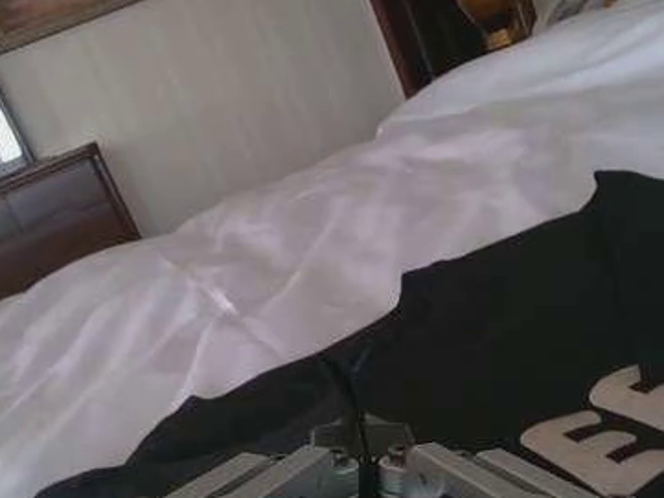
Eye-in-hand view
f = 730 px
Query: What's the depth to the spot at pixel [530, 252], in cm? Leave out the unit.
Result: 47.7
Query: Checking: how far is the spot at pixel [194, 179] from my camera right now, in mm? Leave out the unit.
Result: 3471
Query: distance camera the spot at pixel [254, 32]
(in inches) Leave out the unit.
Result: 138.9
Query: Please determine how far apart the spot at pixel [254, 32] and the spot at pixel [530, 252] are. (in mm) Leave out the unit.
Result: 3265
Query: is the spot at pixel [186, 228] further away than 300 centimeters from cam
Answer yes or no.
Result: No
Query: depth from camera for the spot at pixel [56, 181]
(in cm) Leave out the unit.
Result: 279.7
